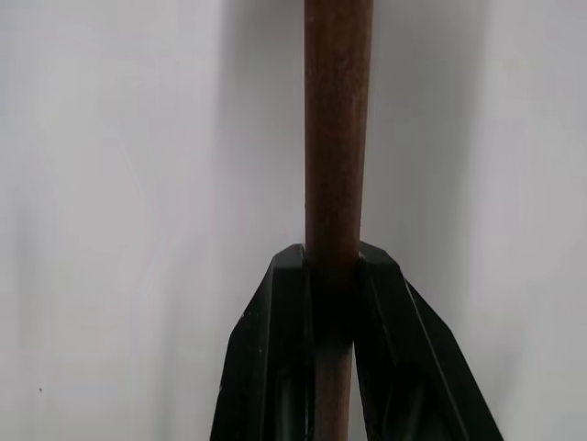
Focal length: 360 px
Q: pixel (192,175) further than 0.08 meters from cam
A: yes
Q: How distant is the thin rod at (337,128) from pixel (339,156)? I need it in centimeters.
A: 0.5 centimeters
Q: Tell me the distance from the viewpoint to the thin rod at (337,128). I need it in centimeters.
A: 6.9 centimeters
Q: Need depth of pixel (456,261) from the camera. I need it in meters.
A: 0.139 meters
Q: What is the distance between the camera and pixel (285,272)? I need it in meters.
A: 0.074 meters
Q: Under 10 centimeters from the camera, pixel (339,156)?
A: yes
